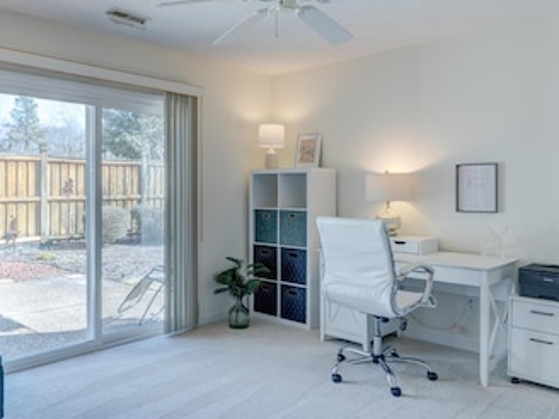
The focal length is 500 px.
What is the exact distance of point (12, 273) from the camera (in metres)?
3.34

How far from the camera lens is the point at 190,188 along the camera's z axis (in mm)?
4336

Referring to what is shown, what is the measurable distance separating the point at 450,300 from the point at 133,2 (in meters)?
3.17

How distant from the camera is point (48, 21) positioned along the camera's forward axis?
342cm

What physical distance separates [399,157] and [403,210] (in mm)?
450

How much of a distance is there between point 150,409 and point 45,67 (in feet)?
7.69

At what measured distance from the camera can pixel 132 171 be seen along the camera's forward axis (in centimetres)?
403

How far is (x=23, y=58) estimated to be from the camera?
3232 millimetres

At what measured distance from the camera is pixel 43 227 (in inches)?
136

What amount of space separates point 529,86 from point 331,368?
2.43 meters

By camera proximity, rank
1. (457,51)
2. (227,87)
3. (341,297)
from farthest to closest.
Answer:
(227,87) > (457,51) > (341,297)

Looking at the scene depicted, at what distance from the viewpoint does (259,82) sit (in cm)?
502

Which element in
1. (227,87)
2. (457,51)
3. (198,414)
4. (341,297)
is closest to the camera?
(198,414)

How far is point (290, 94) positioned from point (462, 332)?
2.70 metres

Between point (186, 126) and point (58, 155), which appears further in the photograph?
point (186, 126)

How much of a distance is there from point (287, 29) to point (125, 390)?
270 centimetres

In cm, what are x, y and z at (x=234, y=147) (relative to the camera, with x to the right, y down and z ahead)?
(-44, -60, 474)

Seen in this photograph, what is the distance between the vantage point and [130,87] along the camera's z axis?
154 inches

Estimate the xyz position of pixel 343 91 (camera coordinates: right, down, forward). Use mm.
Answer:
(581, -1096, 4597)

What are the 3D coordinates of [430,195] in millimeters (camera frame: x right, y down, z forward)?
(1219, -122, 4108)

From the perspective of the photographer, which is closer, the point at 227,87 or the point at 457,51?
the point at 457,51

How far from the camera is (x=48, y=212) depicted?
3.49m

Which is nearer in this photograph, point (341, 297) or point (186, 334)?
point (341, 297)
